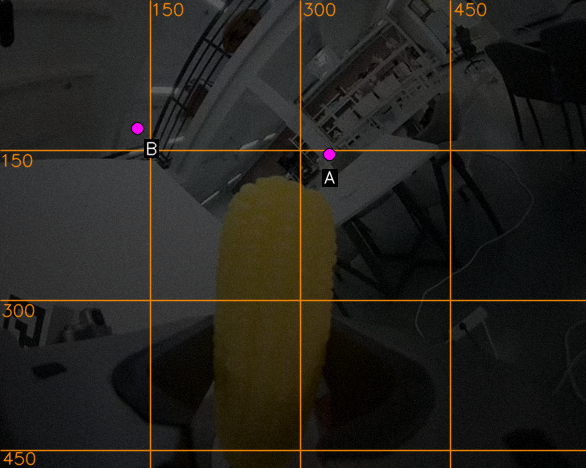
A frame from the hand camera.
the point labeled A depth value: 111.8 inches
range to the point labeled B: 157.0 inches
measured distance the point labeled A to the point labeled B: 214.4 inches
